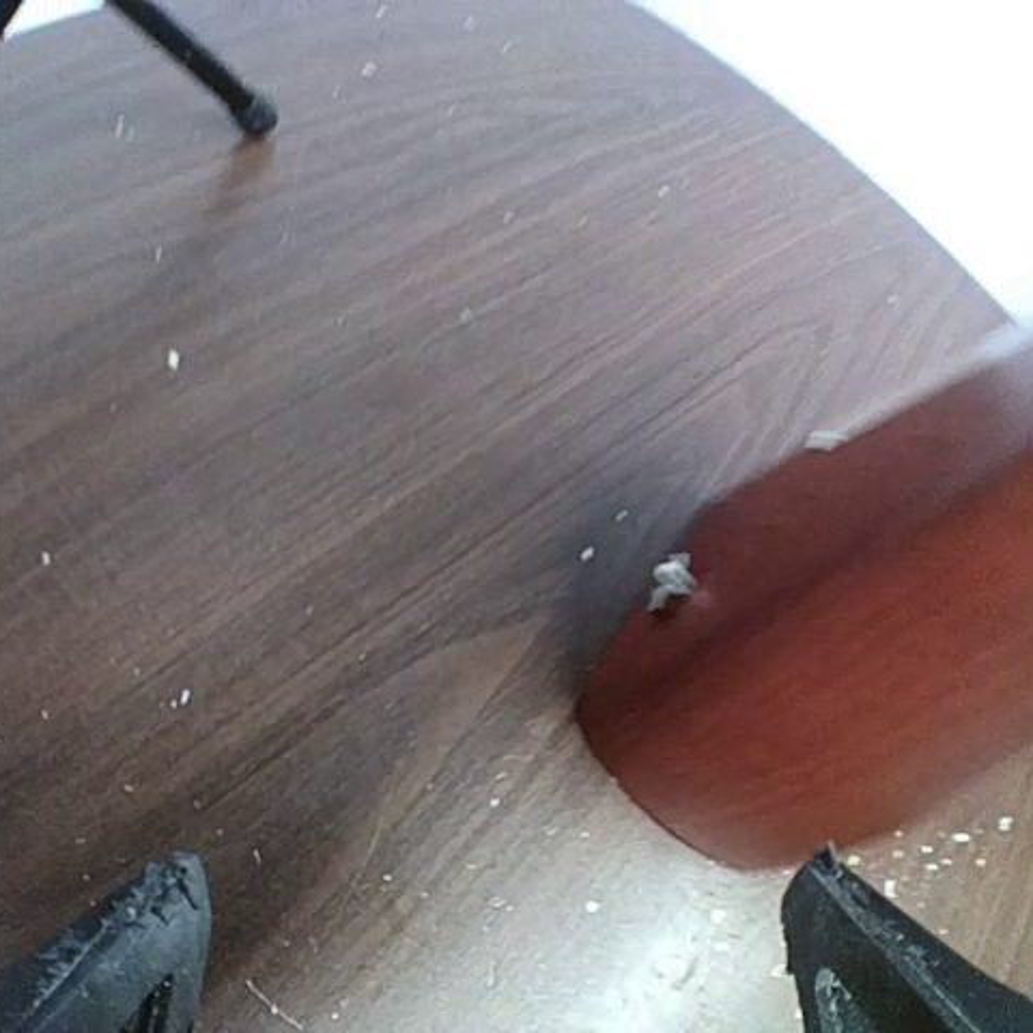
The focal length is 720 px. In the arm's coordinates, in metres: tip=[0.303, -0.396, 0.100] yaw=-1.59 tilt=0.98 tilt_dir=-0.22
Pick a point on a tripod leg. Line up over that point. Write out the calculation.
Tripod leg: pixel (250, 108)
Going straight down, the gripper lands at: (398, 906)
Gap right in the picture: about -0.092 m
Gap up in the picture: about 0.284 m
Picture right, in the arm's axes = (cos(yaw), sin(yaw)) = (cos(-1.59), sin(-1.59)) = (-0.019, -1.000)
Picture up, in the arm's axes = (-sin(yaw), cos(yaw)) = (1.000, -0.019)
Move = gap right * picture right + gap up * picture up = -0.092 * (-0.019, -1.000) + 0.284 * (1.000, -0.019) = (0.286, 0.087) m
New position = tip + move = (0.303, -0.396) + (0.286, 0.087) = (0.589, -0.309) m
Length of the move = sqrt(0.286^2 + 0.087^2) = 0.299 m
Lined up before moving (within 0.02 m)? 0.299 >= 0.02, so no
